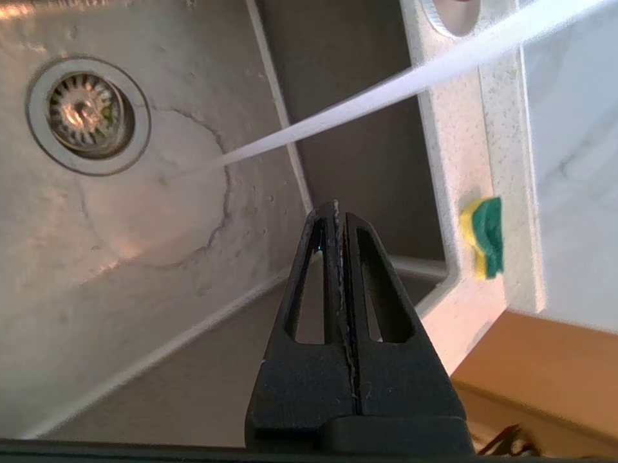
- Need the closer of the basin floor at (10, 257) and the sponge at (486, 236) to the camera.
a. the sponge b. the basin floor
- b
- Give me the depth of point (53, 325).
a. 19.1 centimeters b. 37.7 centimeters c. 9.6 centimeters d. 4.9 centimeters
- b
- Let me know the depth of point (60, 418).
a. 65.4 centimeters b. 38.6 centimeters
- b
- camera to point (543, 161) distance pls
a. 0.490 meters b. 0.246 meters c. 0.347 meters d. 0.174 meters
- a
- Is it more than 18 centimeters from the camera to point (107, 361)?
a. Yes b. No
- a
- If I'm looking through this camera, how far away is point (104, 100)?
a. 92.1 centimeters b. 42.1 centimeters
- b
